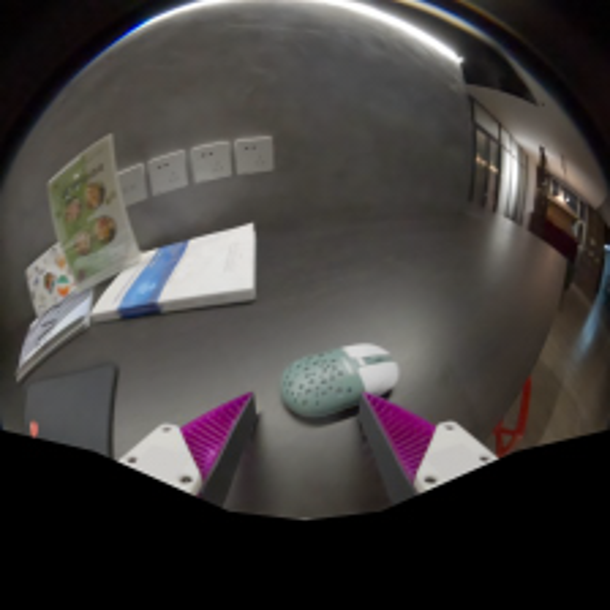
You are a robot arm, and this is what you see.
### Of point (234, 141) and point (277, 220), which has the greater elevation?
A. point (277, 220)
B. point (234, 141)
B.

